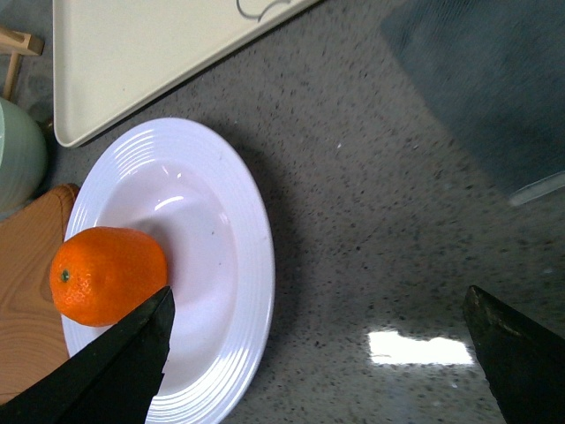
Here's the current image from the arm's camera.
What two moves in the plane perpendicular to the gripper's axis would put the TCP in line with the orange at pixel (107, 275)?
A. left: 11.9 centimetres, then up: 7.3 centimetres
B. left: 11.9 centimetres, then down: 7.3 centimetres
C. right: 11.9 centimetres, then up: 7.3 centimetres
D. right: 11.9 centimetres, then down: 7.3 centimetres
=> B
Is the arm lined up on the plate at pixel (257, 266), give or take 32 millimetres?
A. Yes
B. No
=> B
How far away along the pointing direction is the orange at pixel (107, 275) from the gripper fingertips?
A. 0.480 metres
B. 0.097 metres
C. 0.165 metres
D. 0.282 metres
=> B
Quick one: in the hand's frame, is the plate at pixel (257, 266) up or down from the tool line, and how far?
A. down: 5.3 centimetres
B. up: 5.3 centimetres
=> A
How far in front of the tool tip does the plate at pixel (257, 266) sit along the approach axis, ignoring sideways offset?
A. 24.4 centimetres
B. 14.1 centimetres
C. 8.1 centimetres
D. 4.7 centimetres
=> C
